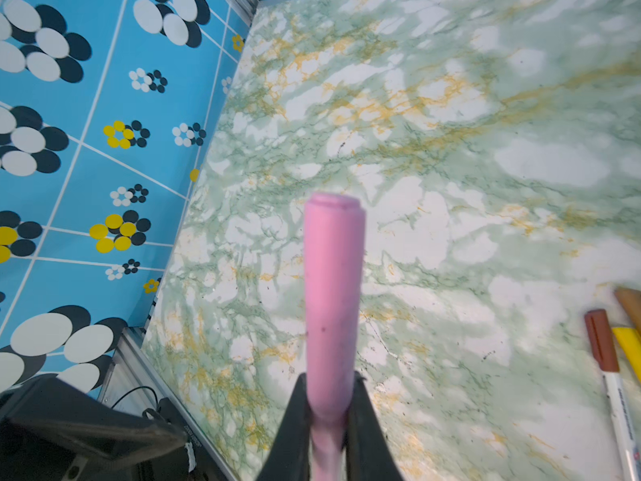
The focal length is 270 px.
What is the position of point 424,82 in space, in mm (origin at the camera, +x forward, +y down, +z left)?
(325, -183, -128)

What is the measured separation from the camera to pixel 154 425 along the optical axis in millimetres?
136

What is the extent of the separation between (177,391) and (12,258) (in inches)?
13.12

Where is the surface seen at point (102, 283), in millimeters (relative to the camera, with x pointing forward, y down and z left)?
(550, 81, 440)

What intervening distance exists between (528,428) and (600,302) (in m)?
0.113

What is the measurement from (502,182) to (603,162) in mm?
73

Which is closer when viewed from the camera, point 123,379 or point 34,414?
point 34,414

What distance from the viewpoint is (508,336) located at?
240 mm

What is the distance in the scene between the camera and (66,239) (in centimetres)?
48.5

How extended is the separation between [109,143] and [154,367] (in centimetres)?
40.1

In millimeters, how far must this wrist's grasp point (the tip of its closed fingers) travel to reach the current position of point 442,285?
220

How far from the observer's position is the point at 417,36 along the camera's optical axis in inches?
13.43

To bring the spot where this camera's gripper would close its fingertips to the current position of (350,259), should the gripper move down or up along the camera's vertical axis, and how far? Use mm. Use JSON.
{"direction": "up", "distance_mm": 45}

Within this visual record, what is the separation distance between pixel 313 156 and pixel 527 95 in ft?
0.841

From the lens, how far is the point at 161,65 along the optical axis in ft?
1.698

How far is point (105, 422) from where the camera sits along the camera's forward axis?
0.437 feet

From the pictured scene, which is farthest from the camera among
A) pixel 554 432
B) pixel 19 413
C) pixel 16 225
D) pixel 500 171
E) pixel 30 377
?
pixel 30 377

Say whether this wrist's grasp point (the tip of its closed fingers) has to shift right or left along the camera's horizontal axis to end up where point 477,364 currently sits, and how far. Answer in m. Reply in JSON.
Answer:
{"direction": "right", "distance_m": 0.145}

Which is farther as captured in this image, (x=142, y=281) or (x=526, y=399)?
(x=142, y=281)

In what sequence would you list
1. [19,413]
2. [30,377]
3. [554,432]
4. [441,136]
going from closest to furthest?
[19,413]
[554,432]
[441,136]
[30,377]

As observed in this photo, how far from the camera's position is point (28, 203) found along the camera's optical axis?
43.6 cm

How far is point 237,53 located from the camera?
24.47 inches

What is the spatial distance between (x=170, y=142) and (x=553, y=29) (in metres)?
0.632

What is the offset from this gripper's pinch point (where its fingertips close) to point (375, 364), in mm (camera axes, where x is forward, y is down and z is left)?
(203, 80, -61)

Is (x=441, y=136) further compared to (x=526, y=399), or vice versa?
(x=441, y=136)

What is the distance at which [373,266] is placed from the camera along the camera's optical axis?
0.318 m

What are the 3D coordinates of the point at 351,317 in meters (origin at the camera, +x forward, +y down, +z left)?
(0.060, 0.016, -0.007)
